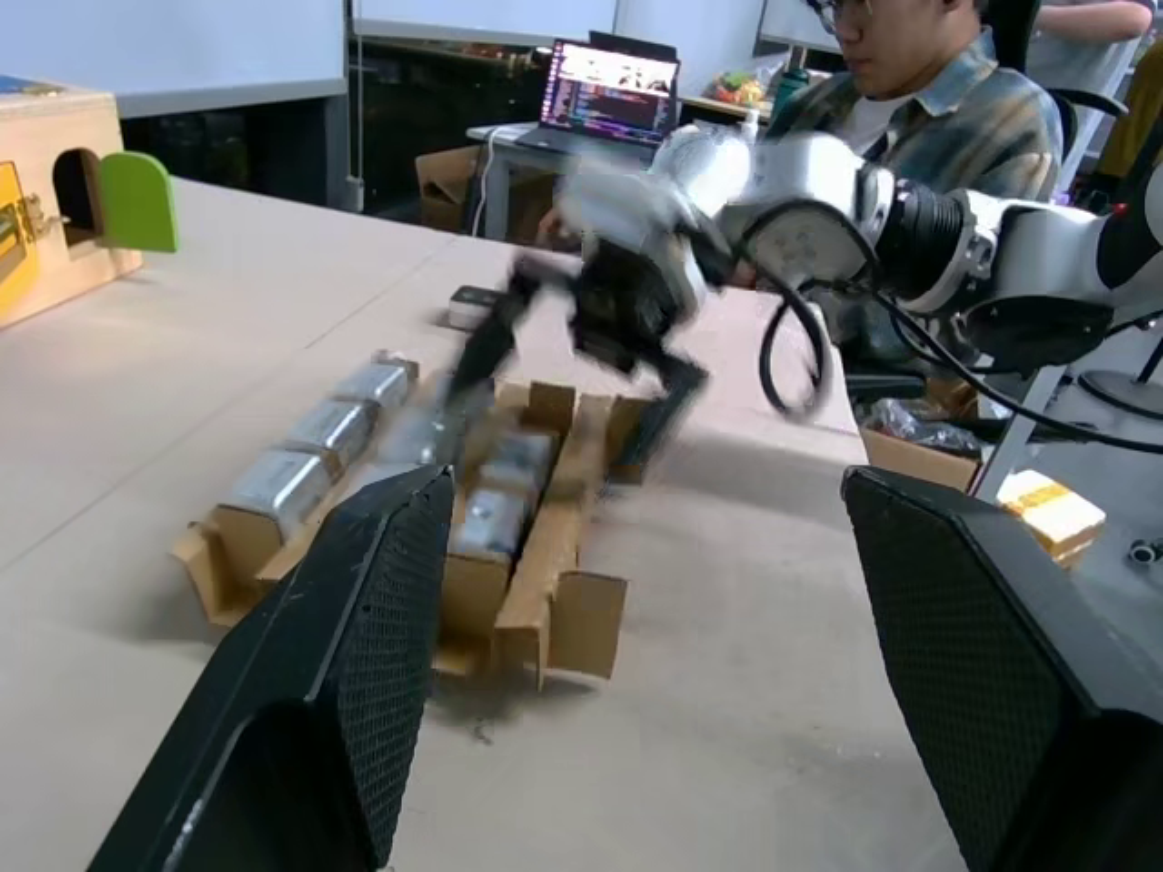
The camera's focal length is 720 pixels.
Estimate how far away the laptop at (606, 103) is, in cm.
167.5
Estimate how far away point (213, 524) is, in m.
0.274
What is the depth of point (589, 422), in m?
0.363
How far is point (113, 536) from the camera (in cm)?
30.5
